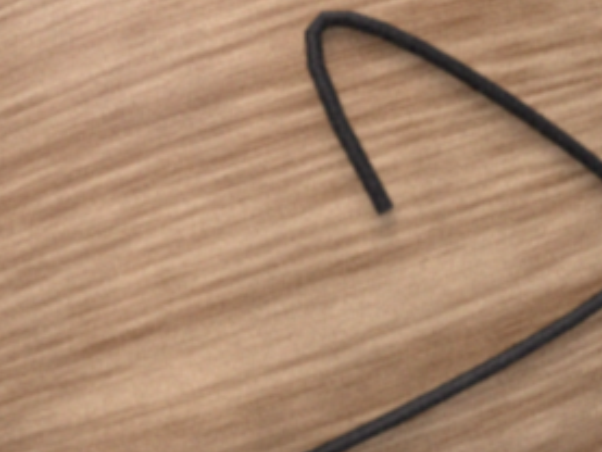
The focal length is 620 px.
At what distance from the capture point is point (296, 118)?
22.3 cm

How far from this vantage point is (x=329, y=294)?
22.5 centimetres

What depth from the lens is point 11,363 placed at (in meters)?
0.220

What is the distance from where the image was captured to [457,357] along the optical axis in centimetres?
22.7

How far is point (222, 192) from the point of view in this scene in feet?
0.729

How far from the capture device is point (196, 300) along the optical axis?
8.77 inches

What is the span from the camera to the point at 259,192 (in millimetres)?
223

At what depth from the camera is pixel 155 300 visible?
0.222 metres

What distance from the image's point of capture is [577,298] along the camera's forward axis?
0.229 metres

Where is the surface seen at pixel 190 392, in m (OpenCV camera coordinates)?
(-0.042, 0.062, 0.224)
